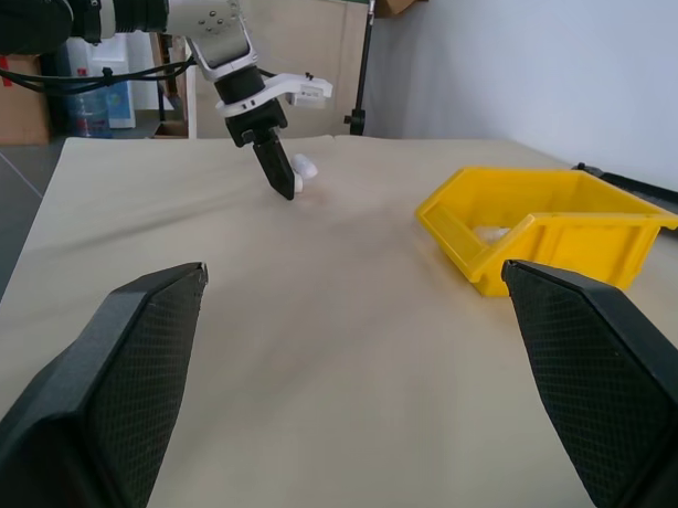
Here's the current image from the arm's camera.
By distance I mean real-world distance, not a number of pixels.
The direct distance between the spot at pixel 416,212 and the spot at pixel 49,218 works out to thirty-six centimetres.
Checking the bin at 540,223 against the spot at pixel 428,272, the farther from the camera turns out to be the spot at pixel 428,272.
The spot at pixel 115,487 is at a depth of six centimetres.
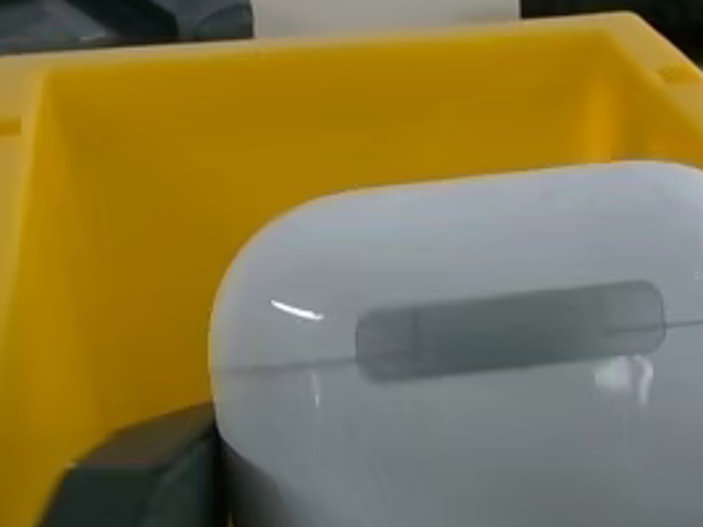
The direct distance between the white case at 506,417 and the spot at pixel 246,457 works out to two centimetres.
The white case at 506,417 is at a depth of nine centimetres.
